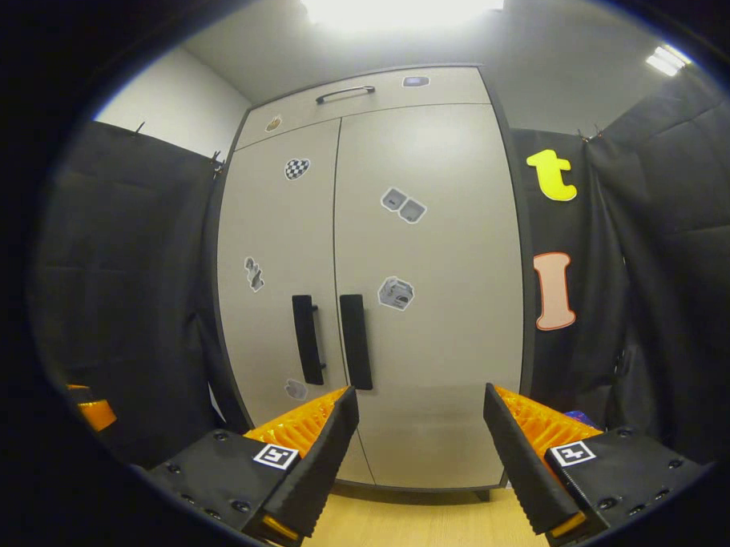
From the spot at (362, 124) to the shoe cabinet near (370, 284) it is 29.4 centimeters.
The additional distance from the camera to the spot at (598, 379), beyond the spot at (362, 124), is 23.2 centimeters.
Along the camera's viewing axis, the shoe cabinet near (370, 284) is 34.3 centimeters out.
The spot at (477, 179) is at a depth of 29.8 centimeters.
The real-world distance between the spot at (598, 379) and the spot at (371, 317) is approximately 97.6 centimeters.
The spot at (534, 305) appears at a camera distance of 26.9 centimeters.
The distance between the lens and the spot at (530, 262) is 27.2 centimeters.
